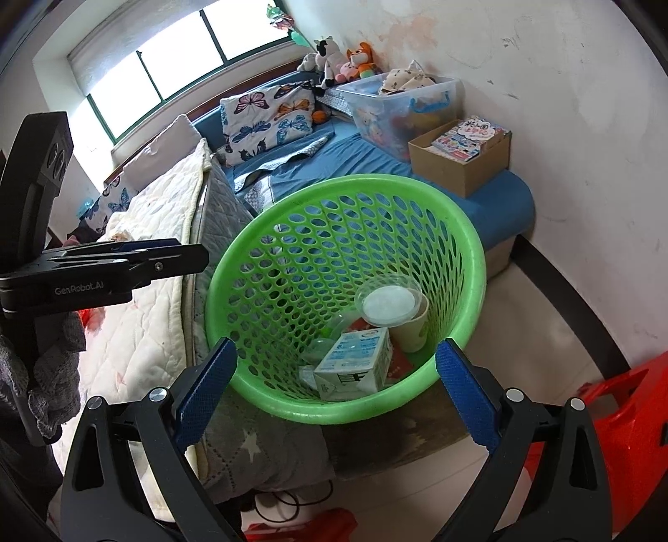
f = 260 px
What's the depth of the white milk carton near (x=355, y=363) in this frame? about 9.5 inches
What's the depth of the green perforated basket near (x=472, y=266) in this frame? about 7.1 inches
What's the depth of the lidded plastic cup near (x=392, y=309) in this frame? about 13.6 inches
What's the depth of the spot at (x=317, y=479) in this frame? about 11.4 inches
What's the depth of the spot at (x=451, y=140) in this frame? about 25.6 inches
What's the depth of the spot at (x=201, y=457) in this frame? about 4.6 inches
